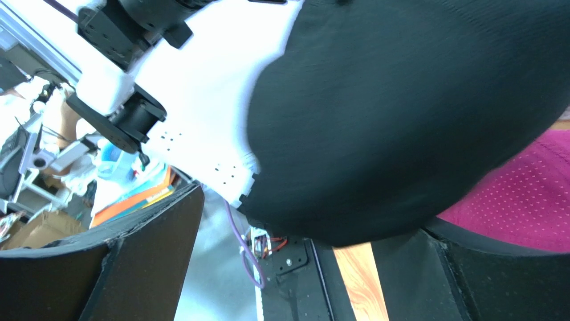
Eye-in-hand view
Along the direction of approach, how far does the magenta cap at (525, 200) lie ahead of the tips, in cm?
Roughly 2.8 cm
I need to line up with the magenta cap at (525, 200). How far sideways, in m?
0.180 m right
